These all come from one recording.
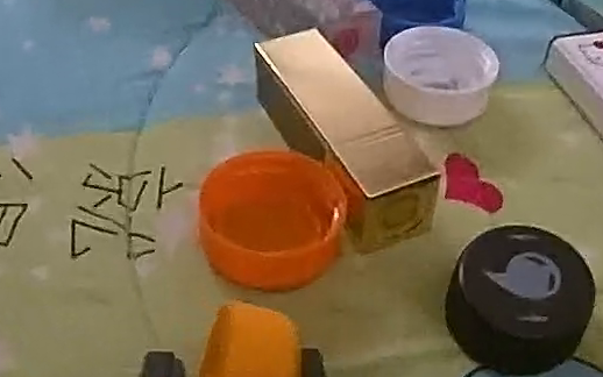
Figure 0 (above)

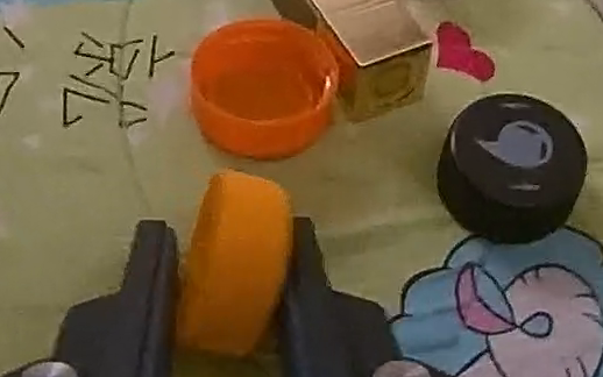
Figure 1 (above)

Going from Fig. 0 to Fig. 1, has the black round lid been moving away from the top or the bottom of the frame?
the bottom

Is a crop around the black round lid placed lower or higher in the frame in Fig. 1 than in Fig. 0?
higher

